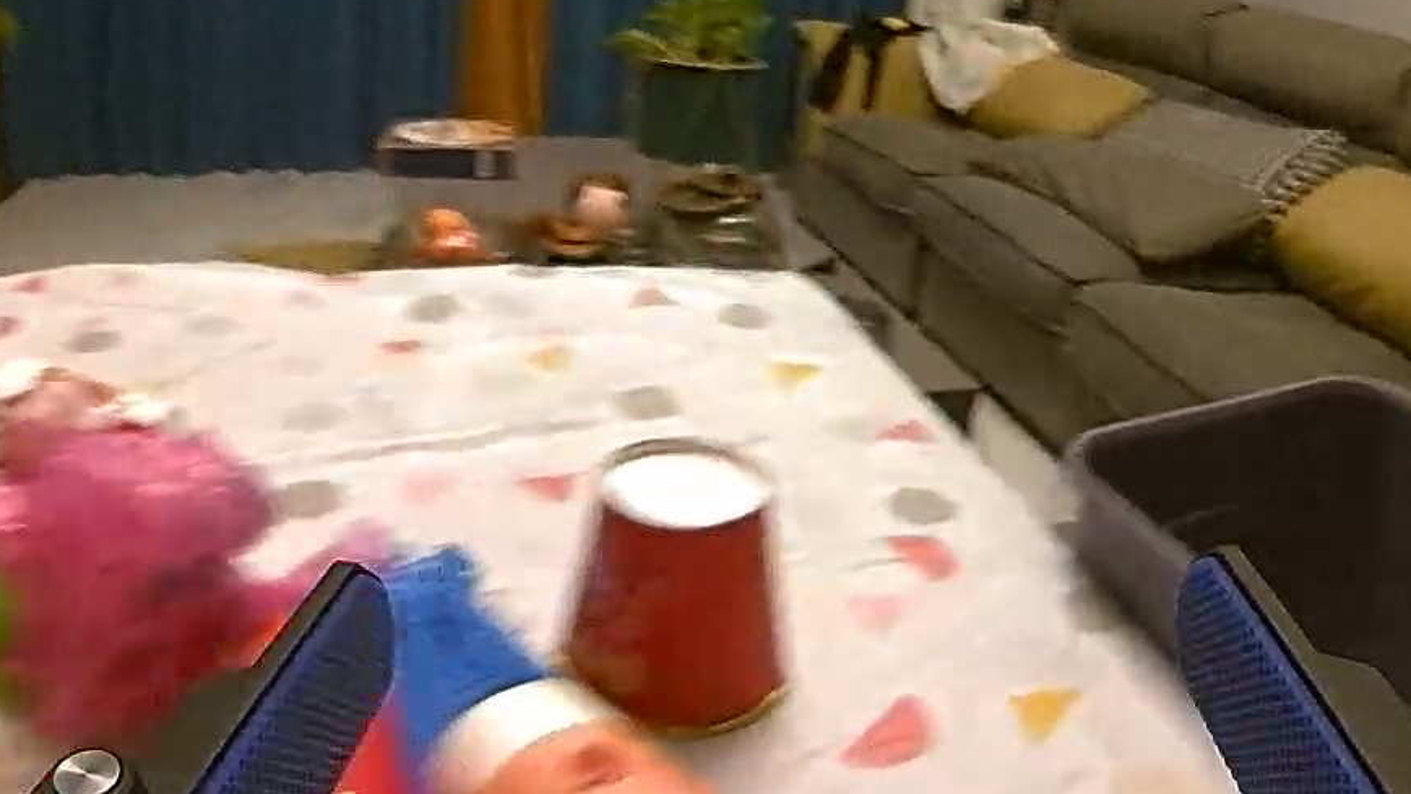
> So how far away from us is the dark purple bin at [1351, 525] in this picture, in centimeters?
48.5 centimeters
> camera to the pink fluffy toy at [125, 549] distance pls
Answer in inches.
7.8 inches
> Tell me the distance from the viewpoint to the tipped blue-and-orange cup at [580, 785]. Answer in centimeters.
19.7 centimeters
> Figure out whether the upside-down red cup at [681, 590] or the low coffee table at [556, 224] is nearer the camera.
the upside-down red cup
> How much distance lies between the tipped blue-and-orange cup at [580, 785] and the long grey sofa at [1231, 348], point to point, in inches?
56.1 inches
